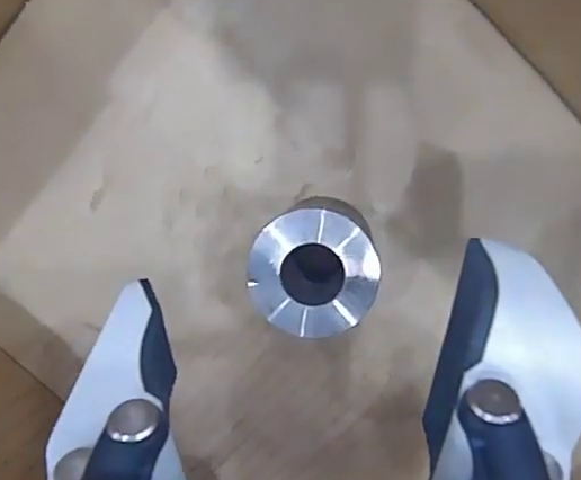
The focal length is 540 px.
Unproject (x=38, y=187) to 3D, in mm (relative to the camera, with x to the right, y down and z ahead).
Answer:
(-97, -18, 214)

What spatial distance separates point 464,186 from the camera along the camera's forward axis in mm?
195

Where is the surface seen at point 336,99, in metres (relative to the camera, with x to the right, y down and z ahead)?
(0.015, -0.048, 0.195)

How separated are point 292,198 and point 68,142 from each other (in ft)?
0.284

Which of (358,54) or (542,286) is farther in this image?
(358,54)

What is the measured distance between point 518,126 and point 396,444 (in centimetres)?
13.2

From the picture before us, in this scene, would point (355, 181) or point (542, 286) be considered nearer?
point (542, 286)

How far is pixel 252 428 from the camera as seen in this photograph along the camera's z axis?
0.223 metres

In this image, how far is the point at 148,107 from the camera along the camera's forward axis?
0.667ft

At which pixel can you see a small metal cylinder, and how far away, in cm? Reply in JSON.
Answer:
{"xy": [311, 270], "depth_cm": 16.5}

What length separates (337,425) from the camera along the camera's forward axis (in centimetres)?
21.8

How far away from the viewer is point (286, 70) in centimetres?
19.5

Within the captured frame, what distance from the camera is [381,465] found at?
0.219m

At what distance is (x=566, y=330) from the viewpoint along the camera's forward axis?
3.60 inches

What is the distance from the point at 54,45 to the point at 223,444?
16.7 cm

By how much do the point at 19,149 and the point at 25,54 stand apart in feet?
0.115

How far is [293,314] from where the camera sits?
0.522 ft
